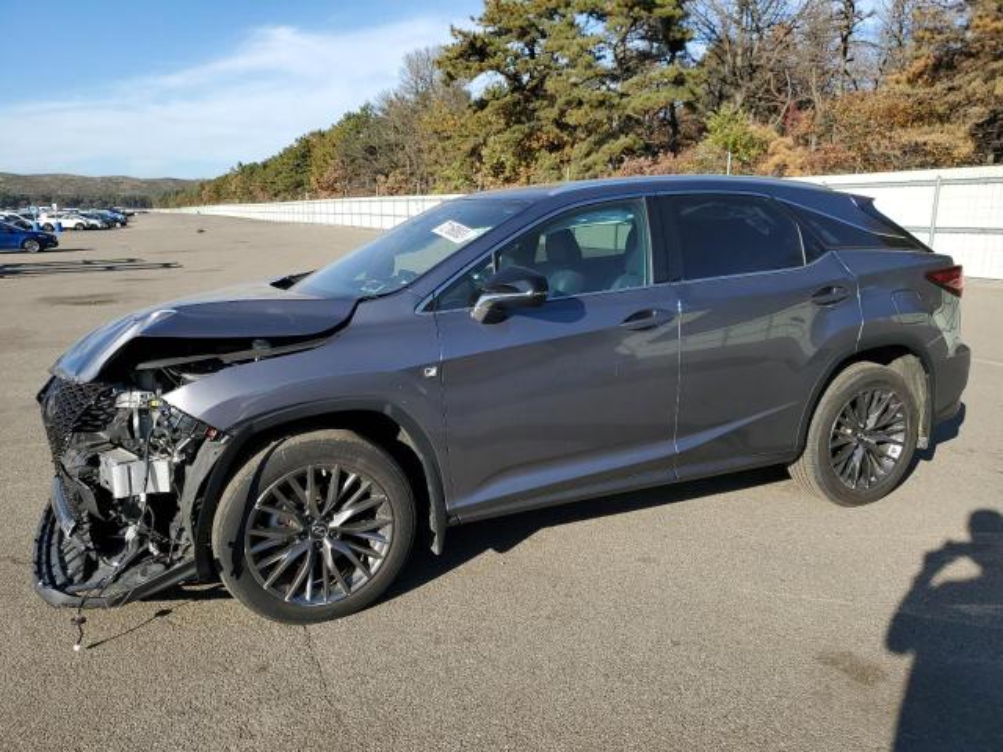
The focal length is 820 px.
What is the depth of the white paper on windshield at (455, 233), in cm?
406.6
